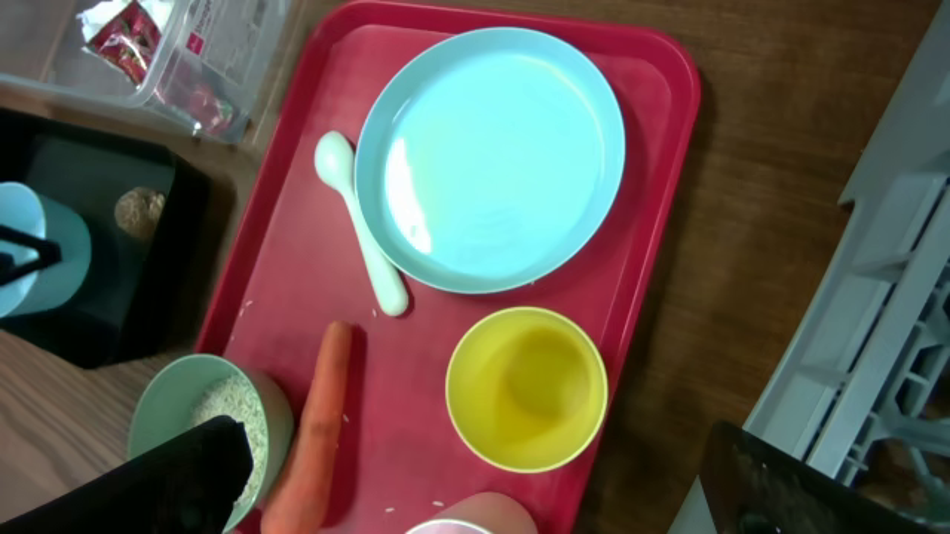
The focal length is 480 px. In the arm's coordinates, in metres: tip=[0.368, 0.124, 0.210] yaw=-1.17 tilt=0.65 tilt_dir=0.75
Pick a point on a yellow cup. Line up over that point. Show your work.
Yellow cup: at (529, 387)
Going straight down, the gripper lands at: (556, 384)
Error right in the image ≈ -0.016 m
Error up in the image ≈ -0.003 m
Image right, in the arm's axes = (cos(yaw), sin(yaw)) = (cos(-1.17), sin(-1.17)) = (0.390, -0.921)
Image up, in the arm's axes = (-sin(yaw), cos(yaw)) = (0.921, 0.390)
Move = error right * image right + error up * image up = -0.016 * (0.390, -0.921) + (-0.003) * (0.921, 0.390) = (-0.009, 0.014) m
Goal = tip + move = (0.368, 0.124) + (-0.009, 0.014) = (0.359, 0.138) m
Length of the move = sqrt((-0.009)^2 + 0.014^2) = 0.017 m
Lined up to begin with (within 0.02 m)? 0.017 < 0.02, so yes
